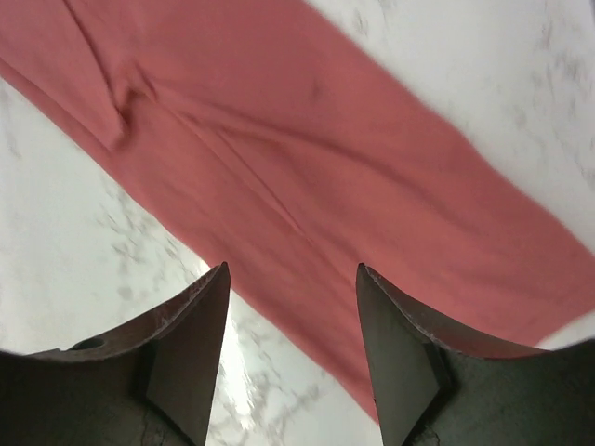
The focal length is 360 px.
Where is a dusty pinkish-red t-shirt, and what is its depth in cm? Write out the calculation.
Location: (273, 148)
Edges: (203, 257), (377, 66)
Size in the image = sqrt((377 - 203)**2 + (257 - 66)**2) = 258 px
Physical size ~ 22.1 cm
Distance from the camera = focal length * physical size / size in the image = 360 * 22.1 / 258 = 30.8 cm
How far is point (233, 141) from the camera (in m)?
0.316
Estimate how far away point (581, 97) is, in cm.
28.3
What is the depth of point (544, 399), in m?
0.042
